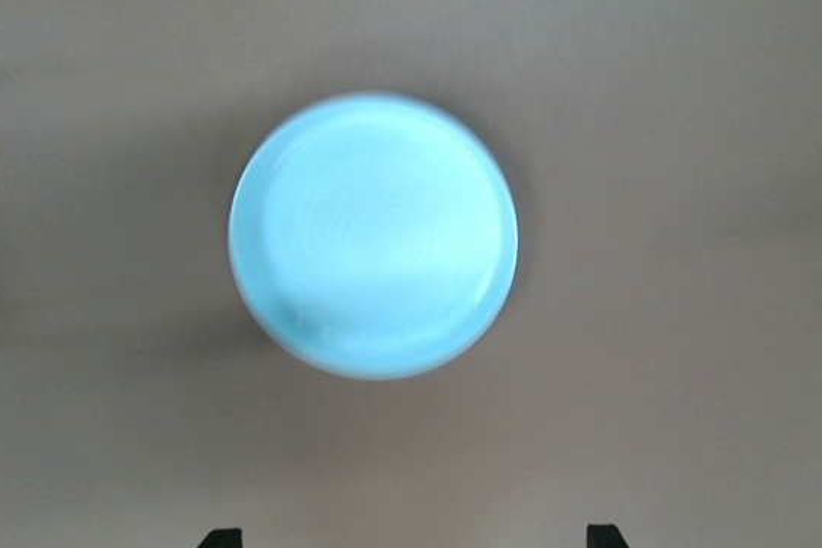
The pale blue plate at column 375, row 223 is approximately 19 centimeters in width.
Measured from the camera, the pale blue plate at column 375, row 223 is 38 centimeters away.
